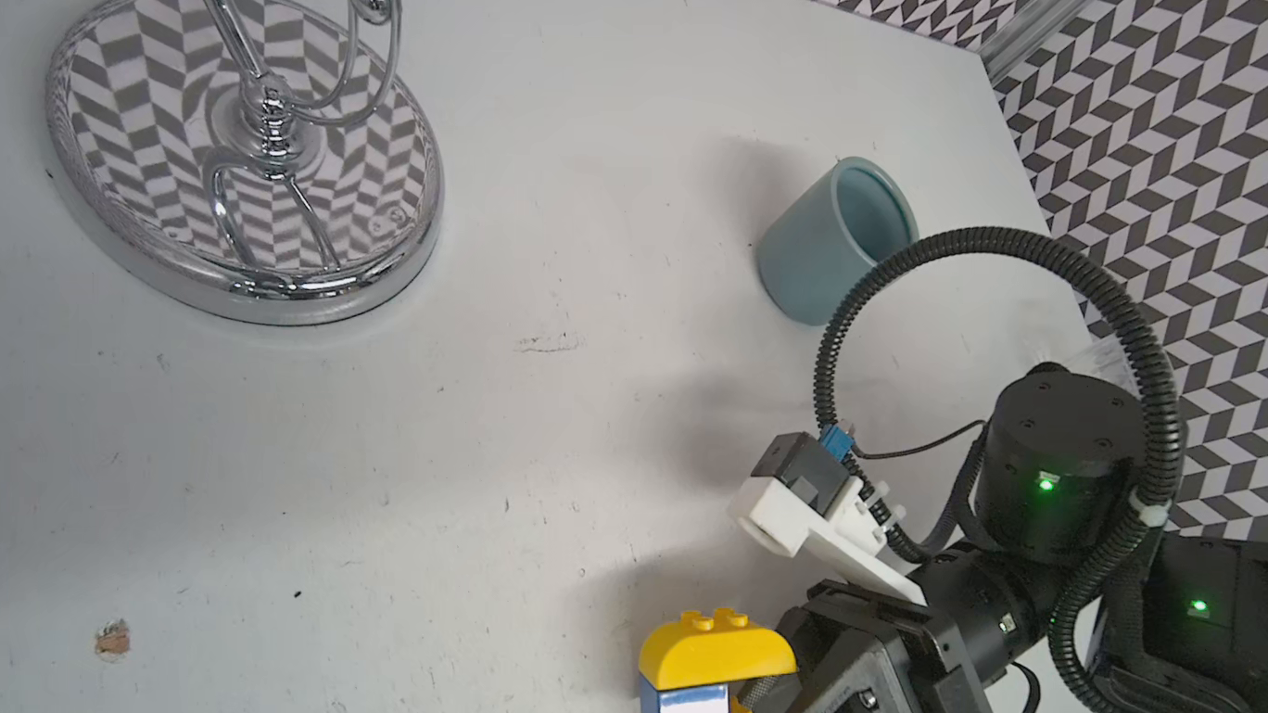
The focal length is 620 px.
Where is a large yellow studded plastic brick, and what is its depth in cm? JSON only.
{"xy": [700, 650], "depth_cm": 26.2}
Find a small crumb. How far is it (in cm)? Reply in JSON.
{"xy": [113, 638], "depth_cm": 21.5}
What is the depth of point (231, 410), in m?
0.253
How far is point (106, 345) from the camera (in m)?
0.239
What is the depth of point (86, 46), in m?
0.251
